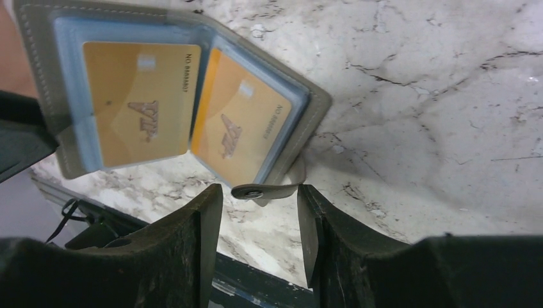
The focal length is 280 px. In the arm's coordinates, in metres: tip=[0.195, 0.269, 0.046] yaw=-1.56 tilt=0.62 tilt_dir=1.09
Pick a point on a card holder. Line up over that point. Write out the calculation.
Card holder: pixel (159, 86)
Spot straight below the gripper: (261, 189)
Gap right in the image ≈ -0.067 m
Gap up in the image ≈ 0.044 m
Image right, in the arm's axes = (cos(yaw), sin(yaw)) = (cos(-1.56), sin(-1.56)) = (0.011, -1.000)
Image up, in the arm's axes = (-sin(yaw), cos(yaw)) = (1.000, 0.011)
Move = gap right × image right + gap up × image up = -0.067 × (0.011, -1.000) + 0.044 × (1.000, 0.011) = (0.043, 0.067) m
Goal = tip + move = (0.195, 0.269) + (0.043, 0.067) = (0.238, 0.336) m
Length of the move = √(0.043² + 0.067²) = 0.080 m
Lined up before the move (within 0.02 m)? 0.080 ≥ 0.02, so no
